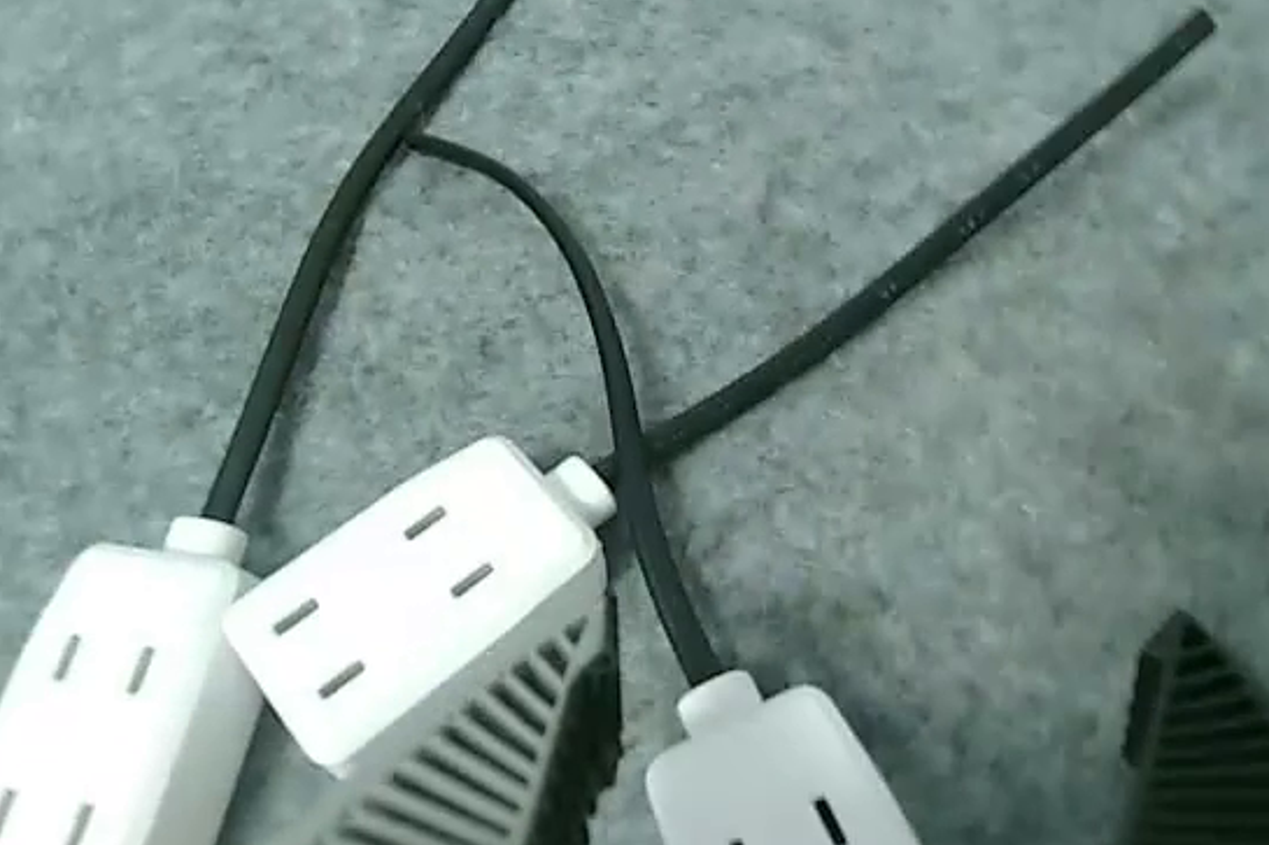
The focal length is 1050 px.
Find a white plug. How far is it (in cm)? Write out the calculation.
Location: (466, 564)
Opposite edges: (266, 697), (599, 483)
Size in pixels = sqrt((599 - 266)^2 + (697 - 483)^2) = 396 px
Physical size: about 5.6 cm
Distance = focal length * physical size / size in pixels = 1050 * 5.6 / 396 = 14.8 cm
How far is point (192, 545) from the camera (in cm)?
16.4
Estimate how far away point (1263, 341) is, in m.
0.18
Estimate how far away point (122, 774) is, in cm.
14.3
